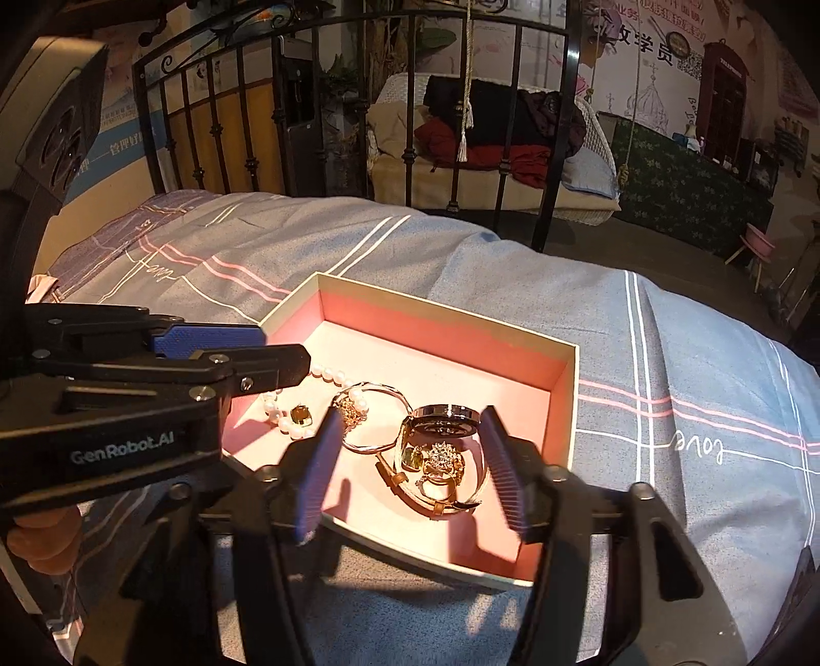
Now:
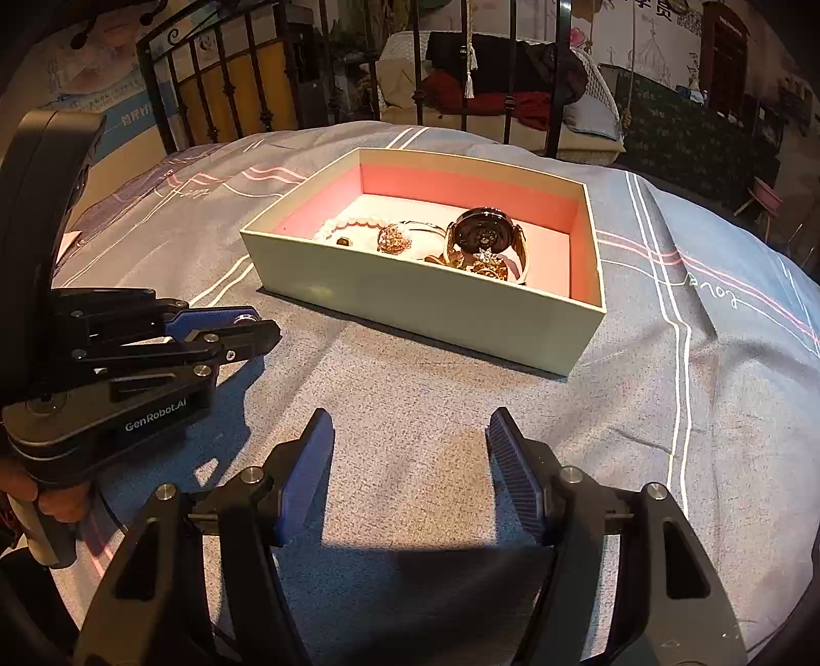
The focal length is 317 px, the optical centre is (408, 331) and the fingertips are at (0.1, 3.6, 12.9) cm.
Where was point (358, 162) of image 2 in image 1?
[317, 289]
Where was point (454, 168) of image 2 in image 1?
[426, 313]
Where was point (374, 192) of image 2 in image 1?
[335, 321]
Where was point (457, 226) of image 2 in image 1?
[414, 421]
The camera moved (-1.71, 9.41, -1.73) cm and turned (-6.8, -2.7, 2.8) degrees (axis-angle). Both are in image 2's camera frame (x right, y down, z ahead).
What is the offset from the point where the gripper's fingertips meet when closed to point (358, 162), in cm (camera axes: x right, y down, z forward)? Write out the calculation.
In image 1: (317, 289)
Lens distortion: too large to triangulate
Estimated depth ≈ 25.5 cm
Right of the camera ≈ -4.5 cm
Down from the camera ≈ -15.3 cm
Offset = (right, down, depth) − fingertips = (-4.5, -15.3, 25.5) − (0.1, 3.6, 12.9) = (-4.6, -18.9, 12.6) cm
Between the fingers? no
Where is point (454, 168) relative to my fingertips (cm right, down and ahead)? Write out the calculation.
In image 1: (426, 313)
Lens distortion: too large to triangulate
Estimated depth ≈ 23.1 cm
Right of the camera ≈ 3.7 cm
Down from the camera ≈ -13.3 cm
Offset = (right, down, depth) − fingertips = (3.7, -13.3, 23.1) − (0.1, 3.6, 12.9) = (3.6, -16.9, 10.2) cm
Between the fingers? no
